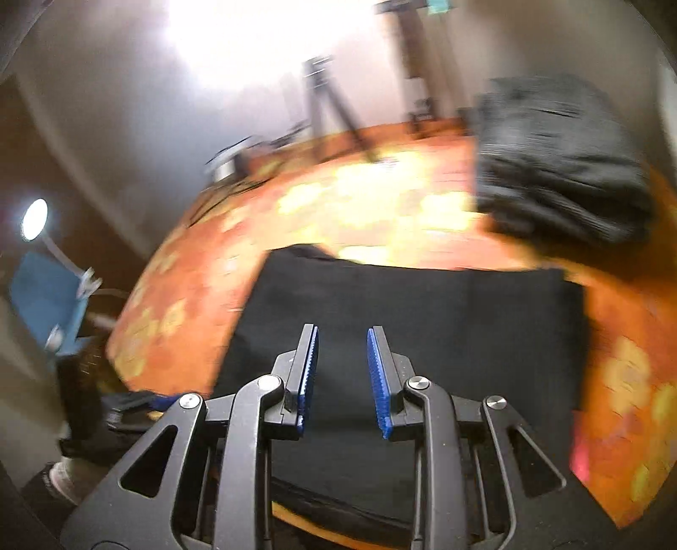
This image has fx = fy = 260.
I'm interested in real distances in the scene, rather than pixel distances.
From the spot at pixel (x=273, y=188) to the spot at pixel (x=180, y=367) it is 36.1 centimetres.
From the spot at pixel (x=219, y=269) to the spot at pixel (x=244, y=108) it is 43.1 centimetres.
From the spot at pixel (x=386, y=167) to the spot at pixel (x=488, y=402) it is 38.5 centimetres.
